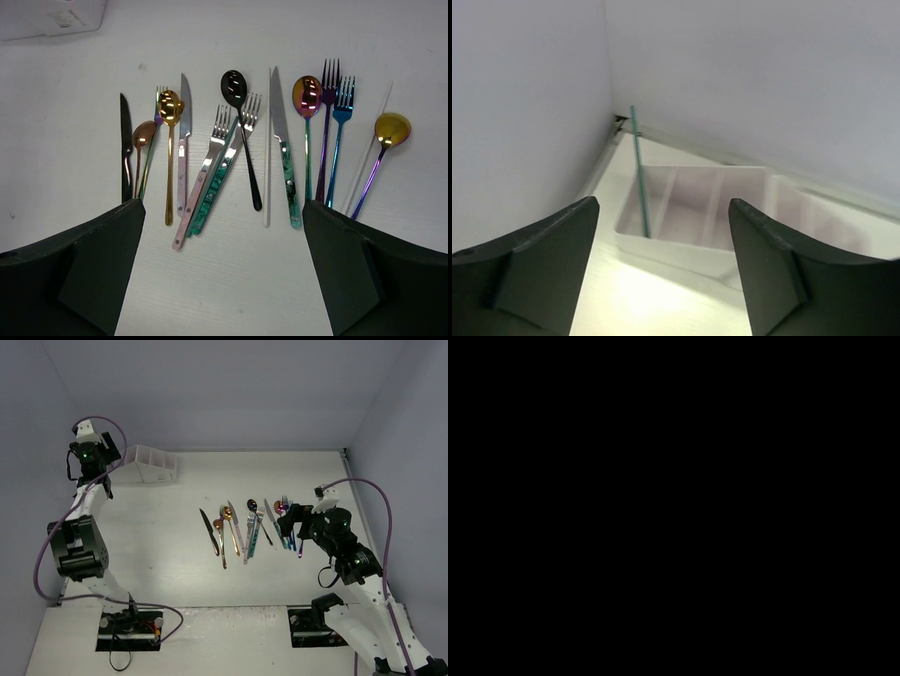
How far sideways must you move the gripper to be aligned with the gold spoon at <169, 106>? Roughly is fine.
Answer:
83mm left
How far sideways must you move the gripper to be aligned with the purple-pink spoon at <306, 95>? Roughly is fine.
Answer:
110mm right
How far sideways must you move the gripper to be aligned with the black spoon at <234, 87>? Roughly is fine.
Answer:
16mm right
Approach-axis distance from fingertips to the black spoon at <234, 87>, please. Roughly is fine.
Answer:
266mm
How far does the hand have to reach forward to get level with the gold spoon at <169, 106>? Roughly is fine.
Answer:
266mm
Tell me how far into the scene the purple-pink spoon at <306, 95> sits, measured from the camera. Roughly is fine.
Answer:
359mm
